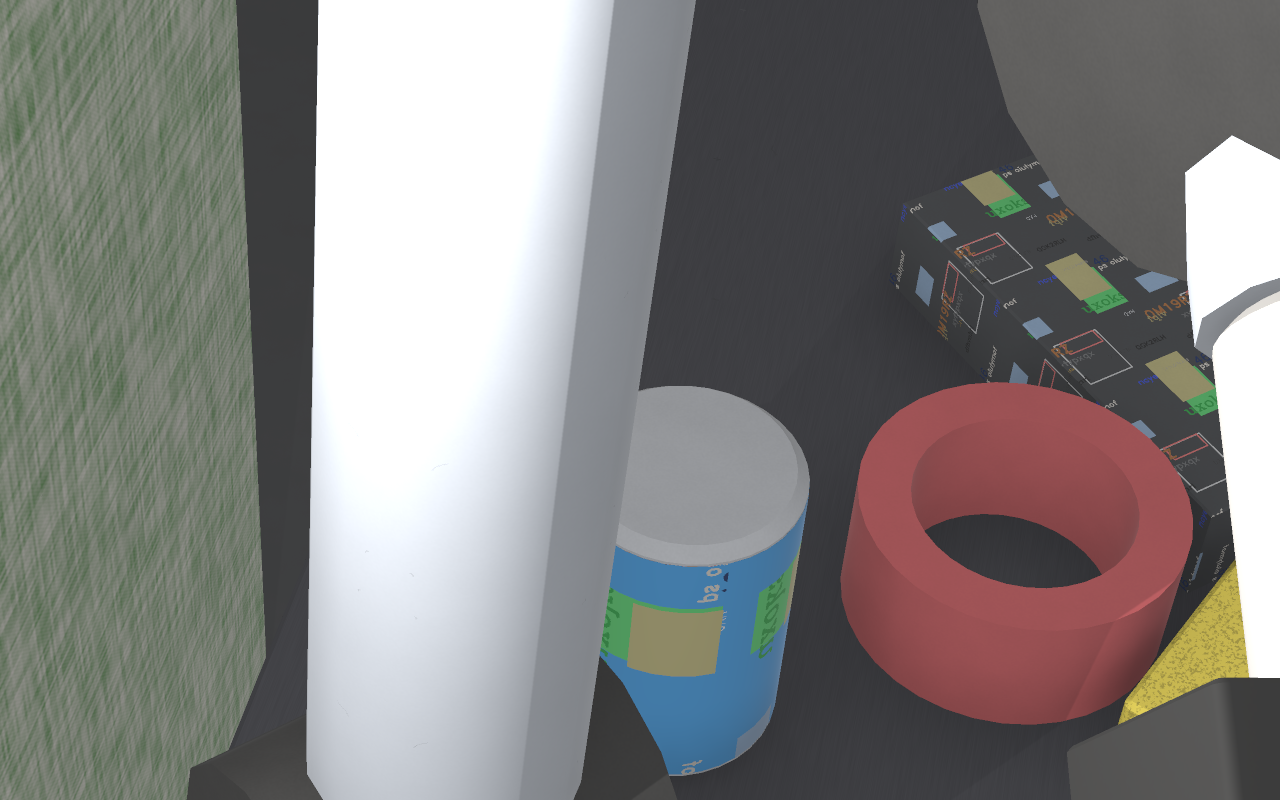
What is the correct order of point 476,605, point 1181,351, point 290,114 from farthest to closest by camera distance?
point 290,114 > point 1181,351 > point 476,605

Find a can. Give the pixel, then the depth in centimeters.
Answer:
(704, 571), 80.9 centimeters

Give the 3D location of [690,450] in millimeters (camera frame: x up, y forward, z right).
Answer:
(-15, 833, 15)

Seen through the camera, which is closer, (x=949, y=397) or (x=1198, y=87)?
(x=1198, y=87)

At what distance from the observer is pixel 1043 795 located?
88.8cm

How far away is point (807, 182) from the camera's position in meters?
1.094

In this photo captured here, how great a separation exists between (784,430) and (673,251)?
9.02 inches

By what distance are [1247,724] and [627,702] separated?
1.040ft

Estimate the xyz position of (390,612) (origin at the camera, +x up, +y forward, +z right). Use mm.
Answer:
(-47, 610, -55)

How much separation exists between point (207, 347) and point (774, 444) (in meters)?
0.644

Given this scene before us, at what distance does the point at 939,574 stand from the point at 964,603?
0.014 metres

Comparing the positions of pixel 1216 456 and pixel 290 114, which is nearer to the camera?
pixel 1216 456

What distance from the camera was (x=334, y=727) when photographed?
2.157 ft

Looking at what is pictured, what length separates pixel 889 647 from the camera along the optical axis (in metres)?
0.911

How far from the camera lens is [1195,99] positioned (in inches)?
18.79

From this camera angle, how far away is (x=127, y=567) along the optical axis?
1355 mm

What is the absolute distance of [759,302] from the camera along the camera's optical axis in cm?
104.3

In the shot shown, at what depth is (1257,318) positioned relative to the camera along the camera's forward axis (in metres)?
0.466
